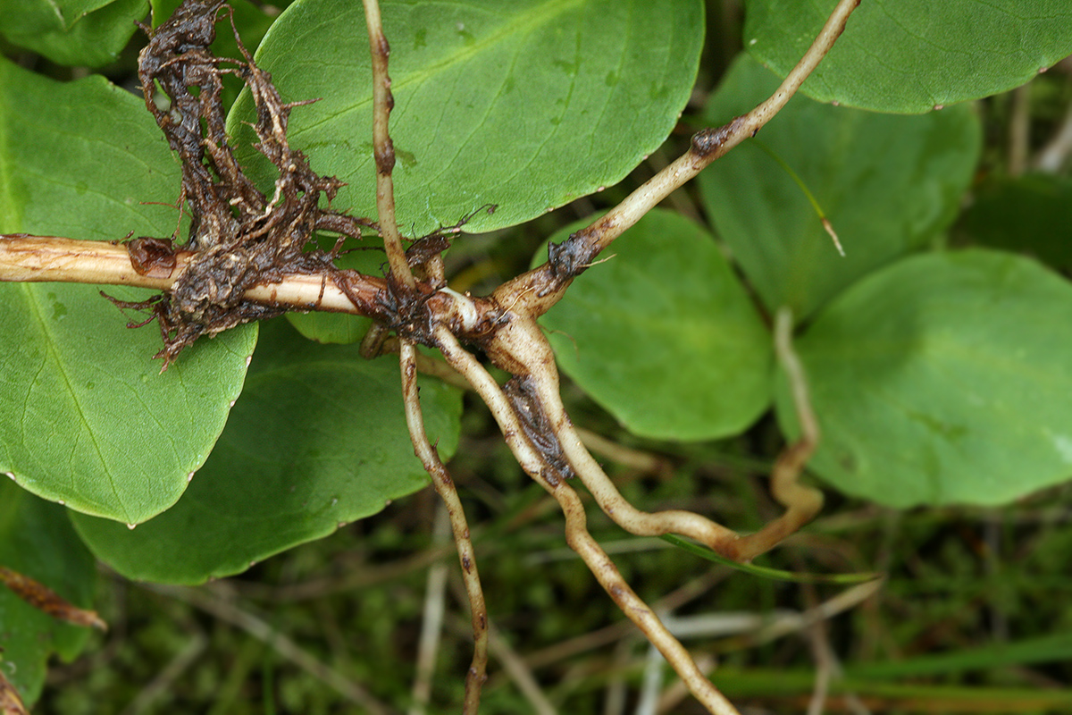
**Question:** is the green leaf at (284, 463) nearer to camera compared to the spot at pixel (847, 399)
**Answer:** yes

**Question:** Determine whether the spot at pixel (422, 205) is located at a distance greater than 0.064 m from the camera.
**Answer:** yes

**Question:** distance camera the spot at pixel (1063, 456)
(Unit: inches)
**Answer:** ~7.2 in

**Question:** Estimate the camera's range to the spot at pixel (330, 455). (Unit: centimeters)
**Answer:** ~16.0 cm

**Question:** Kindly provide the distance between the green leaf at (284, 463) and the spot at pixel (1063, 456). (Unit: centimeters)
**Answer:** ~13.0 cm

